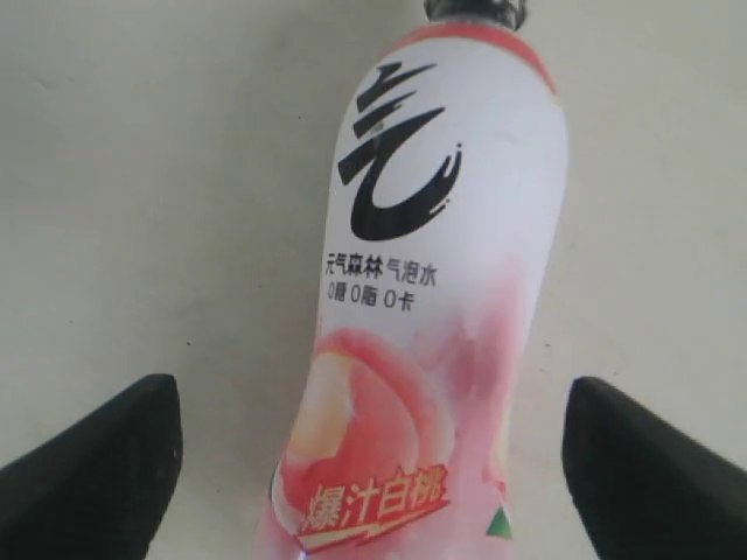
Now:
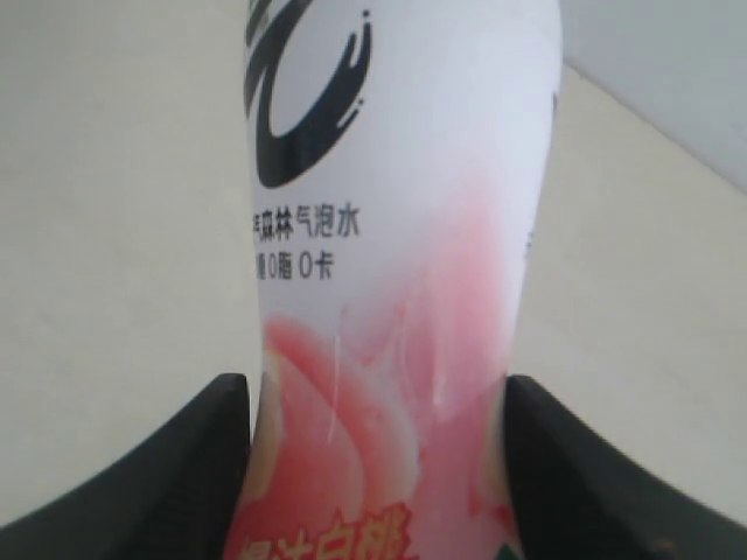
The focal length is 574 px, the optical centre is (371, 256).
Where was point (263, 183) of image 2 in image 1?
moved
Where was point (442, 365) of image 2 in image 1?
moved
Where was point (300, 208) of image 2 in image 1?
moved
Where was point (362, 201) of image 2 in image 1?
moved
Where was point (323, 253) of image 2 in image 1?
moved
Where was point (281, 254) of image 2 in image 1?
moved
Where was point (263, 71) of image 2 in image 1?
moved
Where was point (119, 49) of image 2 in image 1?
[25, 78]
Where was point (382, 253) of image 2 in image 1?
moved
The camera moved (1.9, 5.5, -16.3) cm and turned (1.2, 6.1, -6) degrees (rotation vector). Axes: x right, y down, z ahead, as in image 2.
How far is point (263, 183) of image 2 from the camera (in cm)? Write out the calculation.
Same point in image 1: it moved, so can't triangulate
Depth by eye ~ 10.2 cm
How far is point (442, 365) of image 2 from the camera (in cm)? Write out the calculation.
Same point in image 1: it moved, so can't triangulate
Depth by eye ~ 9.6 cm
